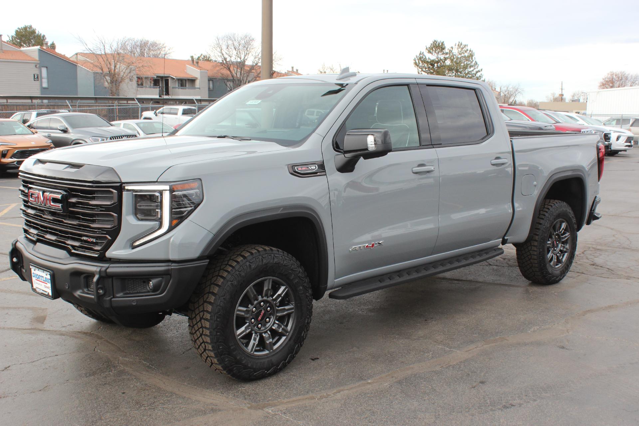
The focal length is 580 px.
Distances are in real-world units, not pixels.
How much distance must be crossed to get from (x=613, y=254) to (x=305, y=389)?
543 cm

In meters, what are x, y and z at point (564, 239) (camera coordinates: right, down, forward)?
(2.57, 0.28, 6.11)

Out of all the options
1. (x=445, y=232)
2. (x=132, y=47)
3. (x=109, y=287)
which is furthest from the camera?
(x=132, y=47)

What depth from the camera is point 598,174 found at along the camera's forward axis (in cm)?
637

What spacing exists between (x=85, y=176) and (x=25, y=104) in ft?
114

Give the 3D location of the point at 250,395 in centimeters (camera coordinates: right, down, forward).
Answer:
(-43, 114, 364)

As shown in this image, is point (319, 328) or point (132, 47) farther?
point (132, 47)

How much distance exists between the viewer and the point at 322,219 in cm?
394

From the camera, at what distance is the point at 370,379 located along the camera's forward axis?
385 cm

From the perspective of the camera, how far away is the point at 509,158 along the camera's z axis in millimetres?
5336

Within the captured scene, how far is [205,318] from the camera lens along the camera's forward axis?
3.50 metres

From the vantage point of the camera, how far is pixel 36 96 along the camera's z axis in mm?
34844

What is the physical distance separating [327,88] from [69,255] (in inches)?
88.4

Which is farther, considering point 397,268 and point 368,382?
point 397,268

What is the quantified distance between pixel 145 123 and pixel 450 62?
58454 mm

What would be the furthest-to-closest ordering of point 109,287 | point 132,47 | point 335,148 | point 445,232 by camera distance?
point 132,47
point 445,232
point 335,148
point 109,287

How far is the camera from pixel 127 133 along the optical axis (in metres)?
18.1

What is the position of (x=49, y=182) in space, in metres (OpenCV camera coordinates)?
(-1.69, -0.19, 3.64)

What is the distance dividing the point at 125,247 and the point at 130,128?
1890cm

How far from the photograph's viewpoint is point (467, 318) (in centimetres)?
512

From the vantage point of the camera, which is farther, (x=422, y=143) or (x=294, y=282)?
(x=422, y=143)

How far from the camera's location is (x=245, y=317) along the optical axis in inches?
146

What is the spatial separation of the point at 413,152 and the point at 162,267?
219cm
